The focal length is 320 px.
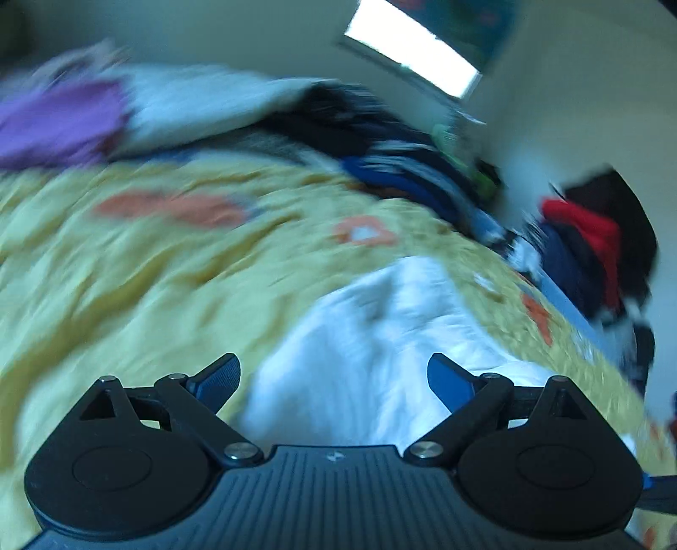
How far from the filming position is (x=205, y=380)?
98mm

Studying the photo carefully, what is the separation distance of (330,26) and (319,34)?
89 mm

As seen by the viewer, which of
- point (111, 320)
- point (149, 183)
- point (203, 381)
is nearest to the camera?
point (203, 381)

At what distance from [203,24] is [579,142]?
262.7 cm

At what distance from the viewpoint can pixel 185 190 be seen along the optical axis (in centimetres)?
37.0

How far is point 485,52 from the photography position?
1746 millimetres

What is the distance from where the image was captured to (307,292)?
286 millimetres

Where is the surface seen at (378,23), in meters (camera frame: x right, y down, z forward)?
(0.276, -1.603, 1.482)

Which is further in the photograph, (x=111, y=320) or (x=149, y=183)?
(x=149, y=183)

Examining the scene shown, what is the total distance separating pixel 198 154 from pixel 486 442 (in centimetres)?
60.8

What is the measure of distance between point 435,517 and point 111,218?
35.6 centimetres

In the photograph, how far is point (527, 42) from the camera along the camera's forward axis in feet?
5.607

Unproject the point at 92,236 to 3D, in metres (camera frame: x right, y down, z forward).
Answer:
(-0.234, -0.043, 0.240)

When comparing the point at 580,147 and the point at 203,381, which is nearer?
the point at 203,381

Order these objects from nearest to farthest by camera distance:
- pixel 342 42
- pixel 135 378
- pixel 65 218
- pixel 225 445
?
1. pixel 225 445
2. pixel 135 378
3. pixel 65 218
4. pixel 342 42

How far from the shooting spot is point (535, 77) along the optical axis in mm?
1942

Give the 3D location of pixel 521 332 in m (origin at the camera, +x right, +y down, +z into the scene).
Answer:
(0.298, 0.082, 0.438)

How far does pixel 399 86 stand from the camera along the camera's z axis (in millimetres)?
1836

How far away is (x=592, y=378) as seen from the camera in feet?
1.475

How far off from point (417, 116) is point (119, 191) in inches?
87.89

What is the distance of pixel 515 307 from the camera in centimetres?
50.1

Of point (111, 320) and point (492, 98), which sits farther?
point (492, 98)

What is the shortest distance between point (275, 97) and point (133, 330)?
26.99 inches
